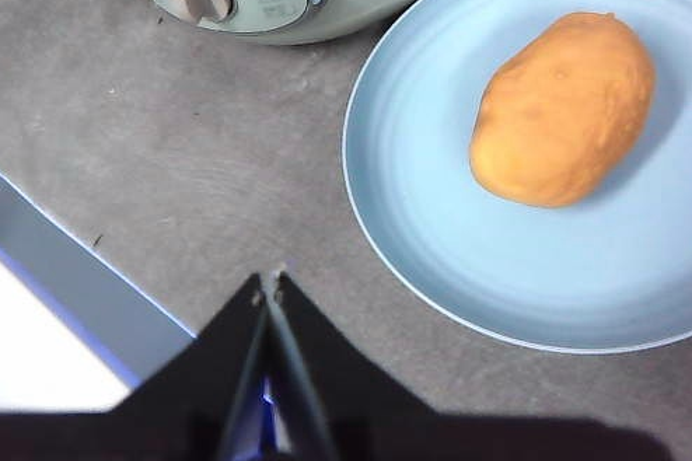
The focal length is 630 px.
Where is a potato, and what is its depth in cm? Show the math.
Pixel: (563, 107)
Endpoints: (491, 191), (632, 32)
Apparent size = √((632 − 491)² + (191 − 32)²) = 213 px
Real size ≈ 8.8 cm
Depth = focal length × real size ÷ apparent size = 630 × 8.8 ÷ 213 = 26.0 cm
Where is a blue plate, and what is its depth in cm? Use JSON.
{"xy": [598, 275], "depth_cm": 27.5}
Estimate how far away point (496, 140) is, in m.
0.264
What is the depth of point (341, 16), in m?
0.336
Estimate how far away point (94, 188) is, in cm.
41.2
